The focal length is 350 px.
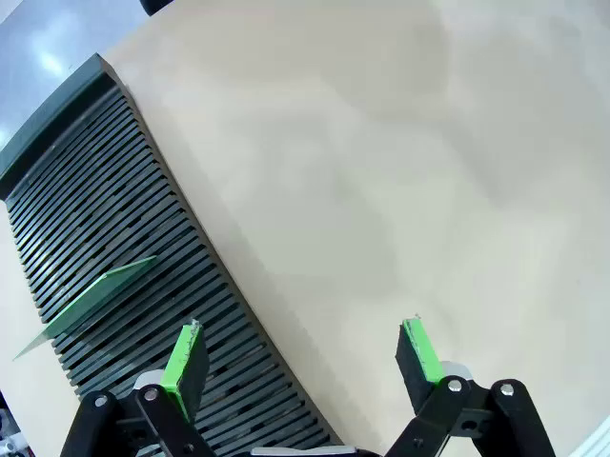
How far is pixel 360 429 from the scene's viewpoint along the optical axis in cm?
22.6

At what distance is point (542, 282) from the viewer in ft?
0.74

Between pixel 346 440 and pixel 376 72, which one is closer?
pixel 346 440

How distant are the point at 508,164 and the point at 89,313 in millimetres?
358

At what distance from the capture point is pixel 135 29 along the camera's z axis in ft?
0.96

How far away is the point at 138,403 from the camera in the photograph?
8.6 centimetres

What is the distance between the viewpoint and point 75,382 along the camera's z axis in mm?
230

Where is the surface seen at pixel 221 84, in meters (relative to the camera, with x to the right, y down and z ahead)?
(-0.071, -0.128, 0.271)

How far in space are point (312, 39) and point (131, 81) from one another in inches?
6.94

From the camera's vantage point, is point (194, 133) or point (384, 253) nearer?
point (384, 253)

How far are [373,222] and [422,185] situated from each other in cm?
4.7

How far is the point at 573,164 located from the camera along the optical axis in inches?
9.19

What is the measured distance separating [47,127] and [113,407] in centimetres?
28.7

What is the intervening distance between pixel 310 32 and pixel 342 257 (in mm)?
198

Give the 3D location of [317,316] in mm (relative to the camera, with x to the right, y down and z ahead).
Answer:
(10, 59, 240)

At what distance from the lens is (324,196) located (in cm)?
25.1

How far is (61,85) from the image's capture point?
9.60 inches

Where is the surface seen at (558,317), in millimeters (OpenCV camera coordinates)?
(205, 68, 220)

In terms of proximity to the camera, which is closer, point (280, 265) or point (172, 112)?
point (280, 265)

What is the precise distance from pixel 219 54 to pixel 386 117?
158mm

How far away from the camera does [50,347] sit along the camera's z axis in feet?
0.84
